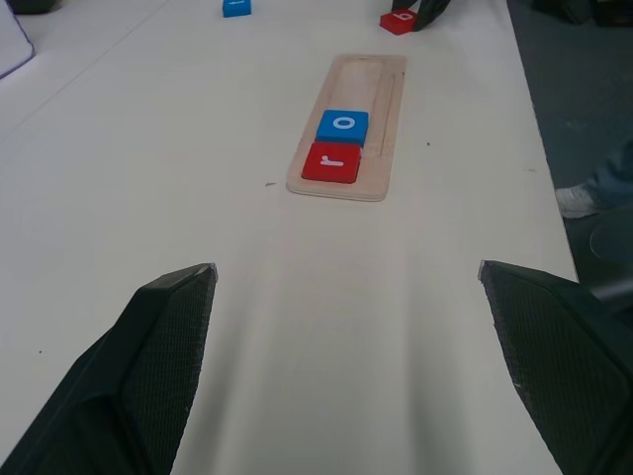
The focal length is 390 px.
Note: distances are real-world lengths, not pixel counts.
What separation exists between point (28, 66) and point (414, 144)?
0.408 m

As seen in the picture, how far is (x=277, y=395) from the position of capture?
17.7cm

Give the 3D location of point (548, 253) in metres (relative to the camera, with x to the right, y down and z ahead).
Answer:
(0.133, 0.008, 0.220)

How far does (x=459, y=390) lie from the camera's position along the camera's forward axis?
0.174 metres

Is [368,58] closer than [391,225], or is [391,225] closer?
[391,225]

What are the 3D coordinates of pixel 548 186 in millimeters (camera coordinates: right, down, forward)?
(152, -35, 252)

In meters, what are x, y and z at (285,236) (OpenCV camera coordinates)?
(-0.018, -0.002, 0.236)

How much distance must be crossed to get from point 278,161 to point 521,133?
0.180 metres

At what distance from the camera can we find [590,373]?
0.064 m

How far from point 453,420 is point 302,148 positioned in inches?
7.82

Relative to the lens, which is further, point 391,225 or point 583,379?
point 391,225

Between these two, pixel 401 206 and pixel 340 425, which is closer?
pixel 340 425

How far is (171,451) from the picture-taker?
0.071 m

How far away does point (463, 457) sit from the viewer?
0.157 meters

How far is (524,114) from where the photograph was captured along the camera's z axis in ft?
0.980

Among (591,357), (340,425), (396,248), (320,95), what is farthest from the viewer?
(320,95)

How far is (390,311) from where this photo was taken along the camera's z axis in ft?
0.661

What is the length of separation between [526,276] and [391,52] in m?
0.344

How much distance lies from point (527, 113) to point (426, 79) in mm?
88

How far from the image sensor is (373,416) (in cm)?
16.9

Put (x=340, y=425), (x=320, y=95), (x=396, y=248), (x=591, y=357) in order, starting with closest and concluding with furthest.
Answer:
1. (x=591, y=357)
2. (x=340, y=425)
3. (x=396, y=248)
4. (x=320, y=95)

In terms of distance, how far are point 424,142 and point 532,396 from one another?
0.758 feet

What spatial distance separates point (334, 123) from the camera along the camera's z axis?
29.5 centimetres
